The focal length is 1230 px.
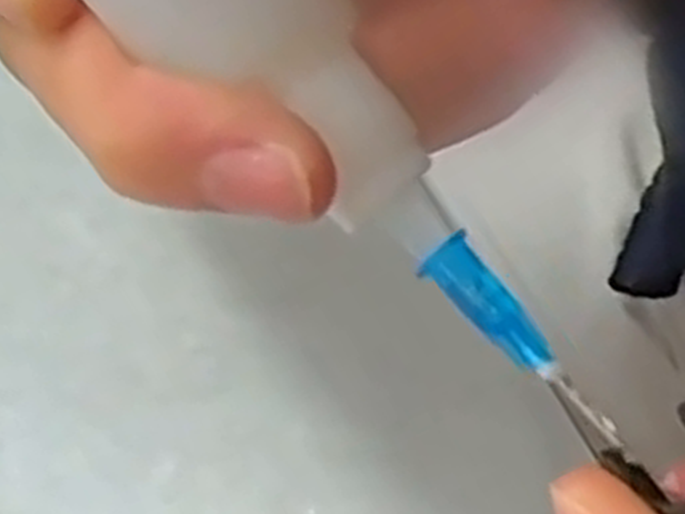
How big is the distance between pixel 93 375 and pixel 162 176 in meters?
0.095

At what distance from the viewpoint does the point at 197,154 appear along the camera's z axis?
12.8 centimetres

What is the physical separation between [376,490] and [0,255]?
0.082 m

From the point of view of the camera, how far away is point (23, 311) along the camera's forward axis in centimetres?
22.2

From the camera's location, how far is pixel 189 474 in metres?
0.210

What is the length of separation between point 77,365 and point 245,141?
104mm

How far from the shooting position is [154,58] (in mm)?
132

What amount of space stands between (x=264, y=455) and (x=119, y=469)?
0.025 meters

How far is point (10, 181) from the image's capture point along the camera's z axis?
23.2cm

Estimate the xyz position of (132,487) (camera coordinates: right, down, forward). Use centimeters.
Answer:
(-3.6, 3.9, 20.9)

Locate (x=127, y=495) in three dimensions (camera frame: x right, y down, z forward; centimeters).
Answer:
(-3.7, 4.1, 20.9)

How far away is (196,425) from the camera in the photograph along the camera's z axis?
0.214m

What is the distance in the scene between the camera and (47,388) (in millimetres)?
217

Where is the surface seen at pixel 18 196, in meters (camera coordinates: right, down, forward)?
(-0.061, -0.012, 0.231)

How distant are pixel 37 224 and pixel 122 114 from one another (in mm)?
104

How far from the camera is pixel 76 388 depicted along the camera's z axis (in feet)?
0.712

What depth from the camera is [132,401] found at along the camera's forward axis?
21.6cm

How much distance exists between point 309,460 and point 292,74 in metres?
0.096
